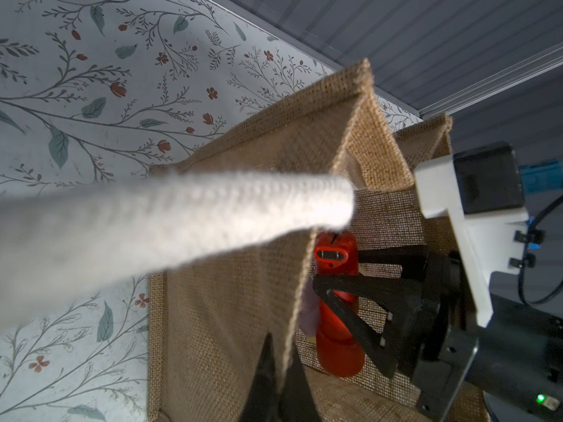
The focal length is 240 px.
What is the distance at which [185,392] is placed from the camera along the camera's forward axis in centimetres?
18.8

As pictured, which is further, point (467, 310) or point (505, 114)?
point (505, 114)

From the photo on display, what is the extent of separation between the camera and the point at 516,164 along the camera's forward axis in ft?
0.38

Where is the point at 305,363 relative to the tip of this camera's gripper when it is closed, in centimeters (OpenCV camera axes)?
(3.0, 11.8, 18.4)

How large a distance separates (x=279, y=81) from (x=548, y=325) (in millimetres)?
434

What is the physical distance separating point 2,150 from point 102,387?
231mm

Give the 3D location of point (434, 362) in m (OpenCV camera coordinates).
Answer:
(0.084, 0.078, 0.132)

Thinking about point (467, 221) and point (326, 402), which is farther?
point (326, 402)

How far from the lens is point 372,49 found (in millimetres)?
536

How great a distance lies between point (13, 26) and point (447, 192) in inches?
15.99

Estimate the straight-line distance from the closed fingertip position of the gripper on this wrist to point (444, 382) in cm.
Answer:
10.7

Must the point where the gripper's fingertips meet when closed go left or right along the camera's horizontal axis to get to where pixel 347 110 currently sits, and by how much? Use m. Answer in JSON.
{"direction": "right", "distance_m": 0.024}

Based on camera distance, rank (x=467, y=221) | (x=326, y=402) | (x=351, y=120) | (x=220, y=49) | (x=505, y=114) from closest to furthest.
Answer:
1. (x=351, y=120)
2. (x=467, y=221)
3. (x=326, y=402)
4. (x=220, y=49)
5. (x=505, y=114)

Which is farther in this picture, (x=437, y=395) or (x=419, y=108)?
(x=419, y=108)

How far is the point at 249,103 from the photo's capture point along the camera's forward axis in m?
0.38

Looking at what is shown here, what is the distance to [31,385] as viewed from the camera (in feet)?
0.66

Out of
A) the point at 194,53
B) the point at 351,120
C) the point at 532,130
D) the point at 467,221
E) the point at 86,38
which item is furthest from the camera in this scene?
the point at 532,130

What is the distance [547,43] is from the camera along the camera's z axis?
21.10 inches

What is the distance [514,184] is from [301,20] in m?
0.49

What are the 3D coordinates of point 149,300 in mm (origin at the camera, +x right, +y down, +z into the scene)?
(-148, 94, 261)

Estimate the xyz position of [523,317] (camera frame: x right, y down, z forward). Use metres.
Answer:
(0.140, 0.058, 0.139)

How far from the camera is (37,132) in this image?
22.7 centimetres

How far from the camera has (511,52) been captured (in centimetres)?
55.9

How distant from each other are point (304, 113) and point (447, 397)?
162mm

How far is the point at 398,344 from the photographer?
148 millimetres

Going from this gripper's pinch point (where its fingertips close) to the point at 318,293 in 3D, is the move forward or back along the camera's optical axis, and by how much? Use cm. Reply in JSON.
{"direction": "forward", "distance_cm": 9.8}

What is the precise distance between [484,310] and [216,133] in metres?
0.33
